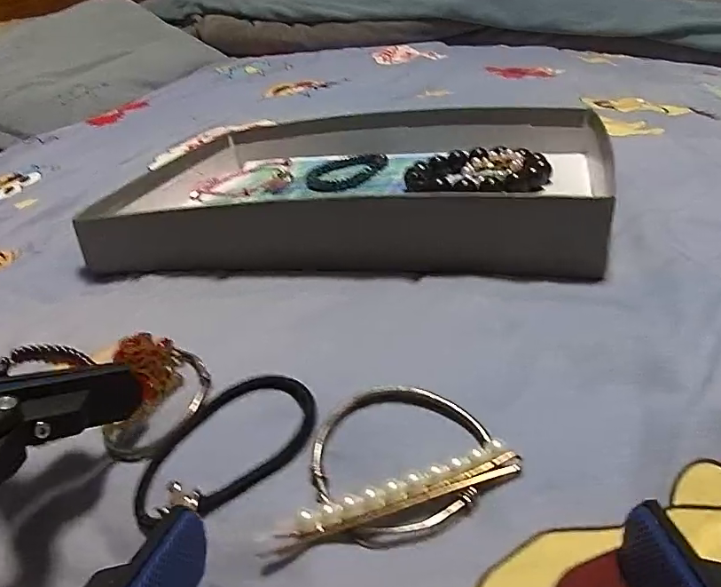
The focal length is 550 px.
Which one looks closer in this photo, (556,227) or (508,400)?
(508,400)

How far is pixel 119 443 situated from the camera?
0.568ft

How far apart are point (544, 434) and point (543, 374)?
2.4 centimetres

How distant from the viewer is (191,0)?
1.351 m

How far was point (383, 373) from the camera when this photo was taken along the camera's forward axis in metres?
0.169

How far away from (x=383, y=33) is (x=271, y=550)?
4.099 feet

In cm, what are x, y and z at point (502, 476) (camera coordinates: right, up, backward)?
(3.5, -4.5, -12.6)

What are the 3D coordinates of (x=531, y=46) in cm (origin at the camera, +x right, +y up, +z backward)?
(35.9, 55.2, -107.2)

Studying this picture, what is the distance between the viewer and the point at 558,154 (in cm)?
36.1

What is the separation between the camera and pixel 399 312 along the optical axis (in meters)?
0.204

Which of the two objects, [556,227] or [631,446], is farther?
[556,227]

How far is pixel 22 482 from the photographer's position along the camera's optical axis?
0.543 feet

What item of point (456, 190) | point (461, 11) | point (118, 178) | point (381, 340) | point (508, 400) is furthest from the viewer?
point (461, 11)

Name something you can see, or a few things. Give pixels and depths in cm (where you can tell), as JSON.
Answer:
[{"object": "pearl hair clip", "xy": [408, 488], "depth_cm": 12.8}, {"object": "black hair tie", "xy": [231, 444]}, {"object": "thin silver bangle", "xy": [399, 404]}]

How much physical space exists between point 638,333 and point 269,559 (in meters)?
0.133

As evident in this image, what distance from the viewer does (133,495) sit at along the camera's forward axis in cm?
14.6

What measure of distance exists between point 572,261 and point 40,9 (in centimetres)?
164.8

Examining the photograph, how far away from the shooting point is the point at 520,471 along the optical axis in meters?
0.128
